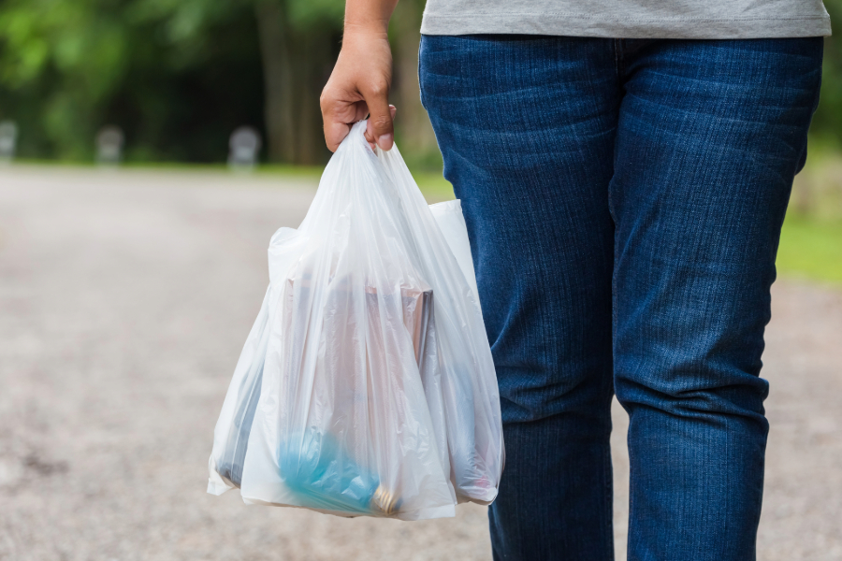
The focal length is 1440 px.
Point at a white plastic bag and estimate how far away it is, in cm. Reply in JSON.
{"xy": [365, 357], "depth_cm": 141.3}
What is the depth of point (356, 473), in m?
1.40
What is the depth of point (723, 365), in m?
1.30
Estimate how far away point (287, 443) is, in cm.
139.6
